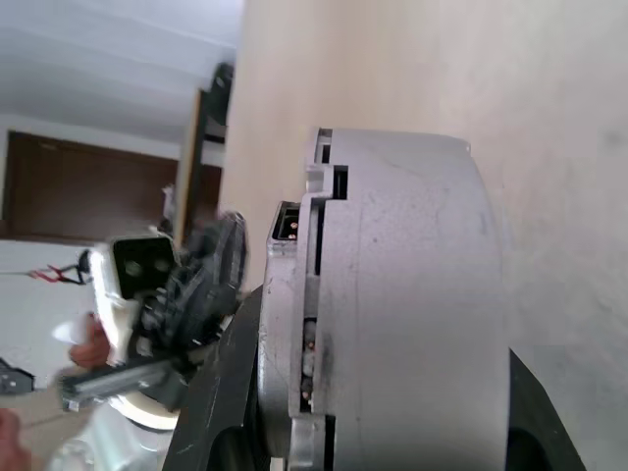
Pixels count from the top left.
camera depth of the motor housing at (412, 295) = 58 millimeters
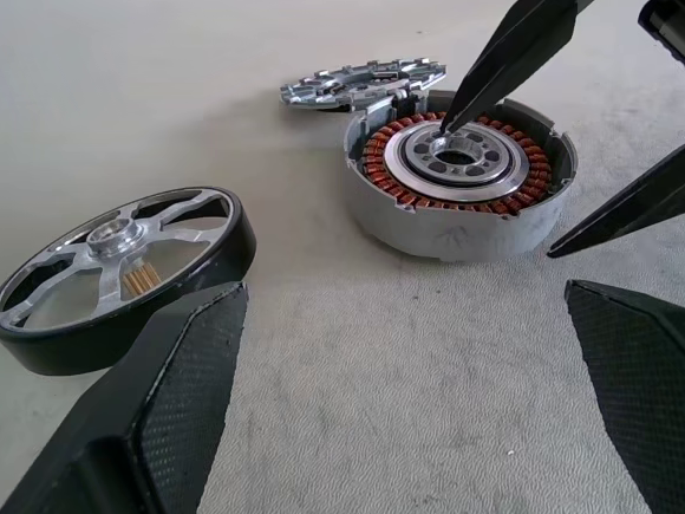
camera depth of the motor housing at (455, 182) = 185 millimeters
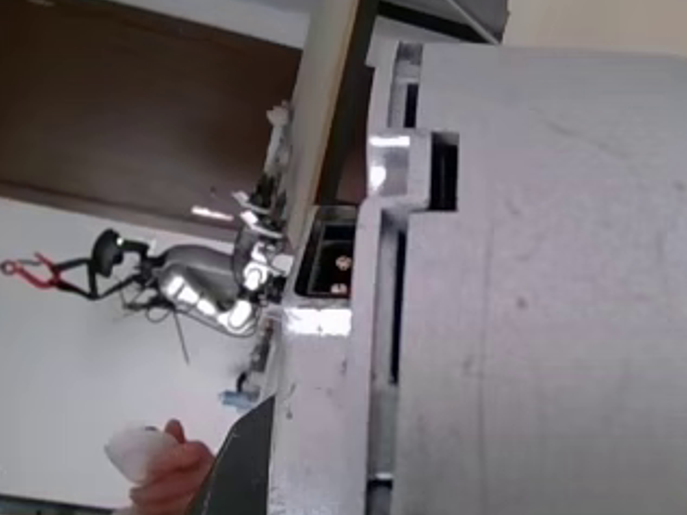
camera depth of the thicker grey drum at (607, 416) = 56 millimeters
